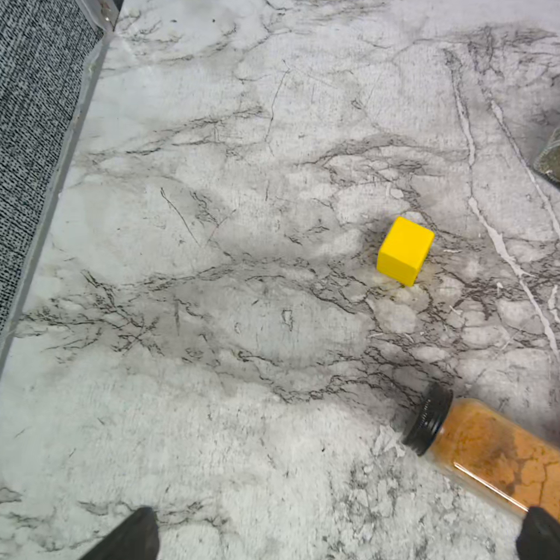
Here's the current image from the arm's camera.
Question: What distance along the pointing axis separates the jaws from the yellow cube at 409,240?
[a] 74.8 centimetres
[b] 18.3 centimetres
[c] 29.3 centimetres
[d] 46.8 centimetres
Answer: b

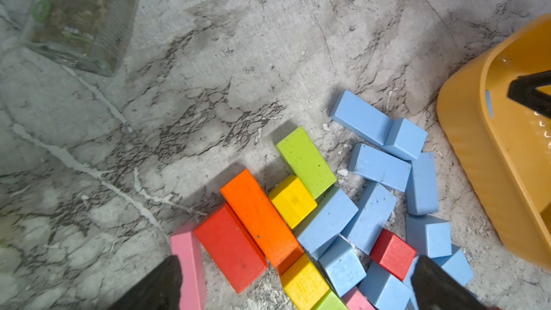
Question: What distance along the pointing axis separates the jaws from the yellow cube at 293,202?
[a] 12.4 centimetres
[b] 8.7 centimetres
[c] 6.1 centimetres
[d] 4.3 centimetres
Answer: b

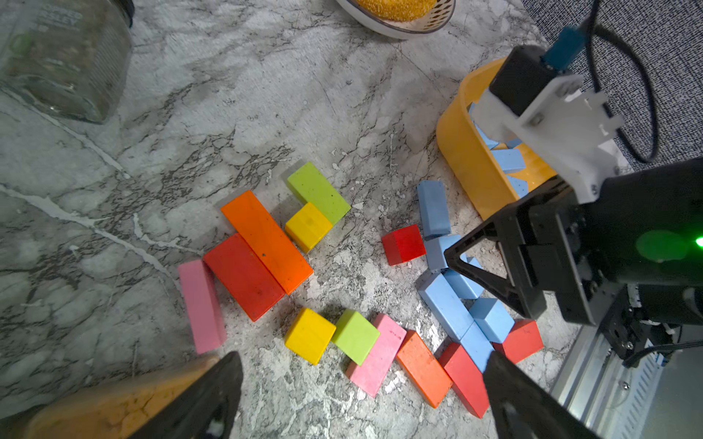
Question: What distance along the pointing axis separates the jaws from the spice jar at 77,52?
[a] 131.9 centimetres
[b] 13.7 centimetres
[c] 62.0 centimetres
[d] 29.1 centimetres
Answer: b

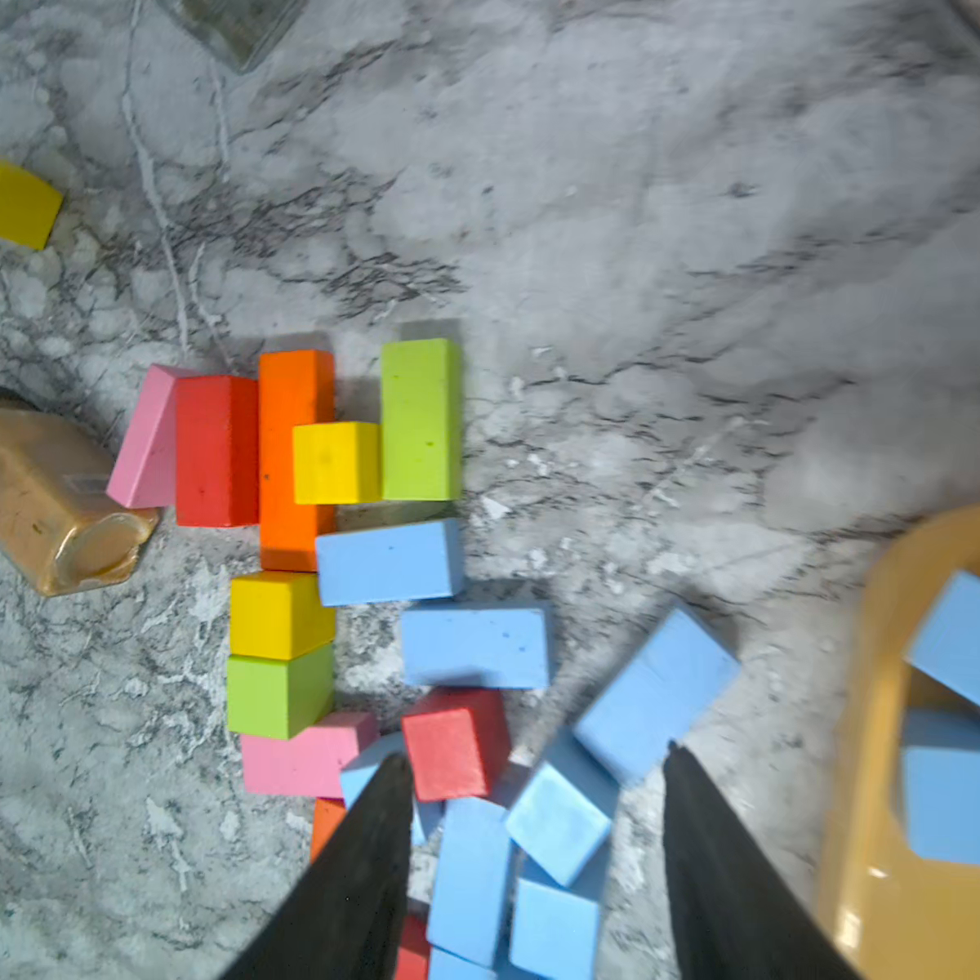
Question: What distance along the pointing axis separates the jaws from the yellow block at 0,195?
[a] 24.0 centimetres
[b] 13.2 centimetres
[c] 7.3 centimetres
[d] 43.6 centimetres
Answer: a

